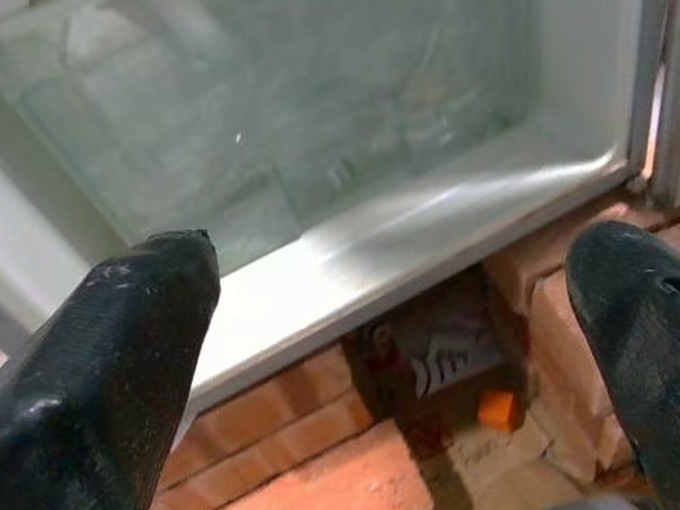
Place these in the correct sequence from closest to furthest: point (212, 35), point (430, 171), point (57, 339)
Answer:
1. point (57, 339)
2. point (212, 35)
3. point (430, 171)

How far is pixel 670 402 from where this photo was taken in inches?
2.83

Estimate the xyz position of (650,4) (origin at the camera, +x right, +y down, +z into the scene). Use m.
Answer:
(0.196, -0.158, 0.339)

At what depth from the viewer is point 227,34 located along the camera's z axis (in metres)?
0.344

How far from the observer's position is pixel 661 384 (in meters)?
0.074

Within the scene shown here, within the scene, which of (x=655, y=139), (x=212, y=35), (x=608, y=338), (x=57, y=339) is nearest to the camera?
(x=57, y=339)

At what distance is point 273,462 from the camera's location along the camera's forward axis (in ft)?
1.655

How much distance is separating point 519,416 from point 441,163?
27.6cm

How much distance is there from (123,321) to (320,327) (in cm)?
34.2

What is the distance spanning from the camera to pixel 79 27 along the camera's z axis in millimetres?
306

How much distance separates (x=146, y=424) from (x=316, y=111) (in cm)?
35.2

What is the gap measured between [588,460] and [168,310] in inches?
19.05

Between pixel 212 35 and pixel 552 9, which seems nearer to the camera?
pixel 212 35

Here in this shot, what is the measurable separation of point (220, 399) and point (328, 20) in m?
0.273

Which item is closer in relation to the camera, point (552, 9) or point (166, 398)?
point (166, 398)

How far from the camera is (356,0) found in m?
0.362

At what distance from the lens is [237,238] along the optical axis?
1.439 feet

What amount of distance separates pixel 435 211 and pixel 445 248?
3.8 cm

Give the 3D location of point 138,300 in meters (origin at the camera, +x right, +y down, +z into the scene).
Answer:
(-0.025, 0.006, 0.072)

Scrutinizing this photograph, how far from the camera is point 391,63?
402mm

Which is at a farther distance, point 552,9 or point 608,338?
point 552,9

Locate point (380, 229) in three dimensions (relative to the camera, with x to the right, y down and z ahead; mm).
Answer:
(32, -20, 443)

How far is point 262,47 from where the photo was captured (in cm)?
35.8
